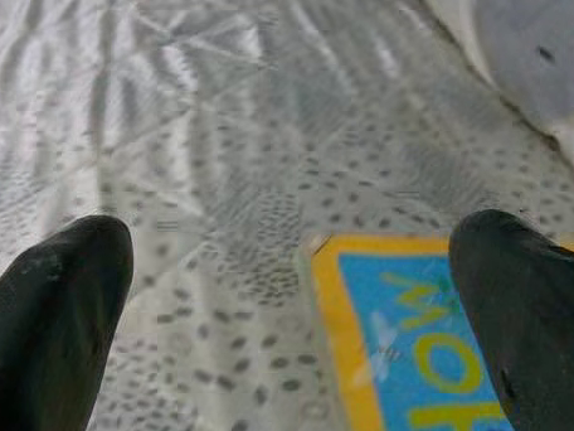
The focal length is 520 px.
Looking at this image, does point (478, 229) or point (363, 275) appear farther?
point (363, 275)

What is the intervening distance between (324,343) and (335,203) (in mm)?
108

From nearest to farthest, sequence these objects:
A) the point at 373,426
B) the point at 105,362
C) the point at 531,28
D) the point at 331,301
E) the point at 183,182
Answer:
the point at 105,362 < the point at 373,426 < the point at 331,301 < the point at 183,182 < the point at 531,28

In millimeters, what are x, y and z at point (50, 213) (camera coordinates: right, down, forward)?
(-141, -1, 300)

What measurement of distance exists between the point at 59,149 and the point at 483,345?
32.4cm

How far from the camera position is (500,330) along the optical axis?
3.35 inches

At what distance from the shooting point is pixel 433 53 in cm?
53.5

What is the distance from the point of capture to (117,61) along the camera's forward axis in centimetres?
44.5

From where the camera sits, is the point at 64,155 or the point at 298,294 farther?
the point at 64,155

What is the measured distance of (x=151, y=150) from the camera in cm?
35.6

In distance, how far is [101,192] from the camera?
12.58 inches

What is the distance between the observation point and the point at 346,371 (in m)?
0.245

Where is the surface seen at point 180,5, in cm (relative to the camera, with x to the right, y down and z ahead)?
(-11.6, -22.8, 54.9)

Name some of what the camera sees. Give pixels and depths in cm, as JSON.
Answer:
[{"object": "book", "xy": [447, 388], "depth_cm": 24.3}]

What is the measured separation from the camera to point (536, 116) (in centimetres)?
43.7

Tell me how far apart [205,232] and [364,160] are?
5.45 inches

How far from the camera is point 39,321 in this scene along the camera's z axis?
62 mm

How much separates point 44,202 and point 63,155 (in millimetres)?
48
